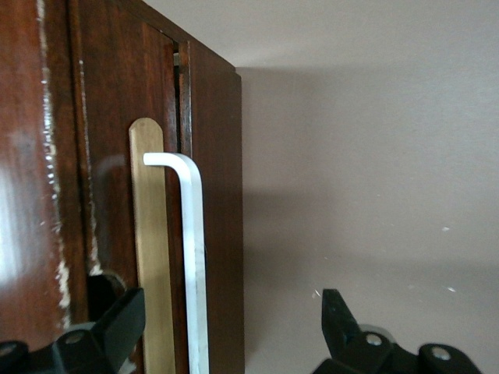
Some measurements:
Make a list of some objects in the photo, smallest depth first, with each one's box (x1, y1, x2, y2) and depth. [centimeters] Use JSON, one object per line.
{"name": "brown wooden cabinet", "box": [0, 0, 244, 374], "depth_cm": 13.9}
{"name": "white door handle", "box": [143, 153, 209, 374], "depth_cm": 17.3}

